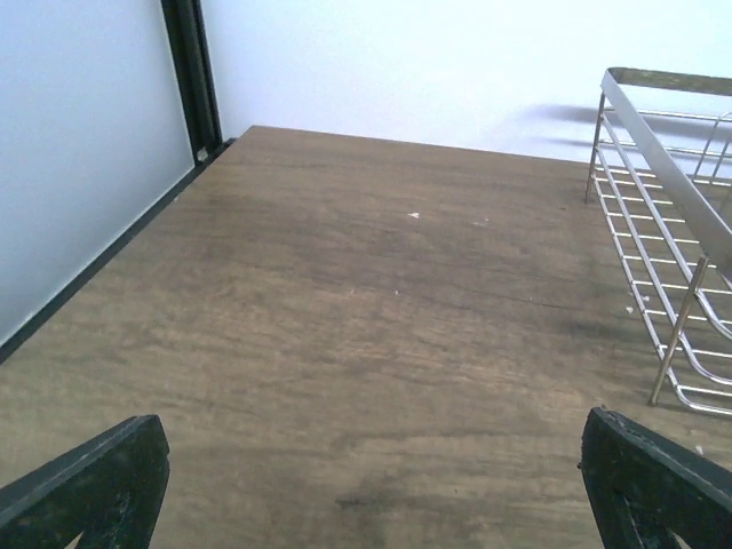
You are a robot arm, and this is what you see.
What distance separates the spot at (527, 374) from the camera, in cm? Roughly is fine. 26
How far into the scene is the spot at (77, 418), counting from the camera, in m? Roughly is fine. 0.22
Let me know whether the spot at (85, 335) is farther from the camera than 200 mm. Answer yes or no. yes
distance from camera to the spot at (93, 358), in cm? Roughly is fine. 25
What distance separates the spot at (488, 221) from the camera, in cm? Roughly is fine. 39
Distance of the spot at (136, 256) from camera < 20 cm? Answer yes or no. no
